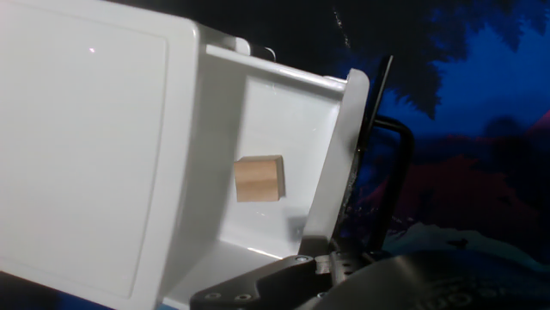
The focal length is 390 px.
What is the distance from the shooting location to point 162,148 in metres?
0.218

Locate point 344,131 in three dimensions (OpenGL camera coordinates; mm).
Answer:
(30, 12, -185)

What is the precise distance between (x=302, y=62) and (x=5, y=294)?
48.1cm

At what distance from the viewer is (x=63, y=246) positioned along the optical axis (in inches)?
9.53

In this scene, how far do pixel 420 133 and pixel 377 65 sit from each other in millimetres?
77

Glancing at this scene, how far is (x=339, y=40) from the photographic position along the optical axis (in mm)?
372

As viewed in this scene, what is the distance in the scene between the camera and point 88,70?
0.216 meters

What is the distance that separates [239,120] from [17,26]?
0.150 m

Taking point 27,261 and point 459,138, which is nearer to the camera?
point 27,261

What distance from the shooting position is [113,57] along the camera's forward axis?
0.693 feet

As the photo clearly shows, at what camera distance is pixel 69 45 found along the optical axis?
21.4 centimetres

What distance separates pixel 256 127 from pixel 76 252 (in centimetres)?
14.9

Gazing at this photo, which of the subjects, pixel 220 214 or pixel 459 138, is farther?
pixel 459 138

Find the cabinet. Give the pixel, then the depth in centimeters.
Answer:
[86,147], 22.6 centimeters

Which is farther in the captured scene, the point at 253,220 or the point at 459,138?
the point at 459,138

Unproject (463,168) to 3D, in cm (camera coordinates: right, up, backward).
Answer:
(17.5, -1.1, -37.2)

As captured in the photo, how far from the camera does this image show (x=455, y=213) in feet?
1.252

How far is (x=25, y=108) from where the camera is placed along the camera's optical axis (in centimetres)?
22.8
